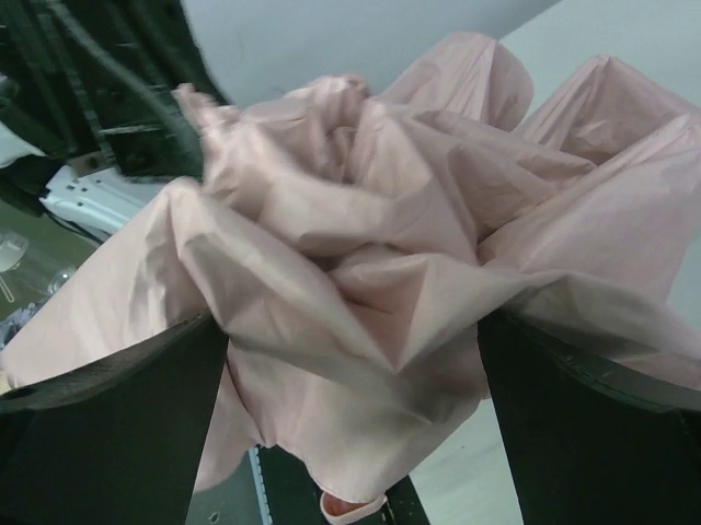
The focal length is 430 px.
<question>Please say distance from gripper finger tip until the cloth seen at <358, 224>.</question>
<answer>1.6 in</answer>
